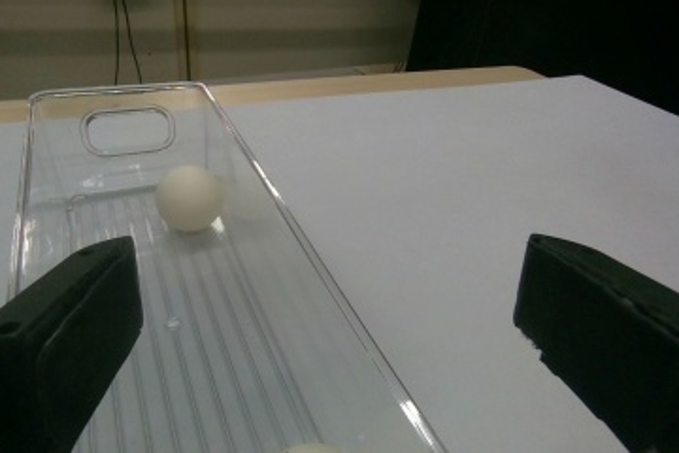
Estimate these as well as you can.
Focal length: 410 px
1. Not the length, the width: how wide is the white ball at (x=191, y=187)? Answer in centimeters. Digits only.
3.9
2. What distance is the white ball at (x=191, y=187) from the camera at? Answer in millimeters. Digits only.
247
